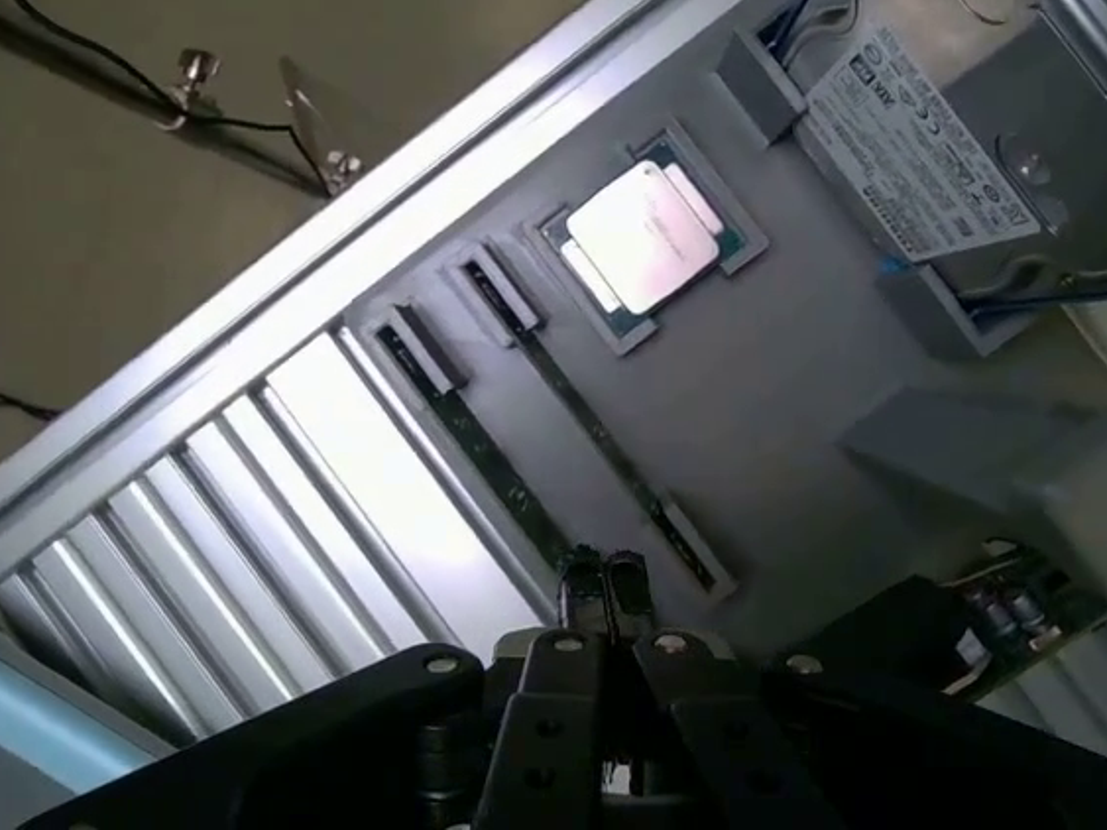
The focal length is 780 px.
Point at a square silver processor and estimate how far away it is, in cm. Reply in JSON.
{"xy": [643, 231], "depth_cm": 26.1}
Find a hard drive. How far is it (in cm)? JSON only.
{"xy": [980, 77], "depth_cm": 15.8}
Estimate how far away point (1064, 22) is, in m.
0.131
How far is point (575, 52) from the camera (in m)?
0.282
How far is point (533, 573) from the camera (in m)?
0.283
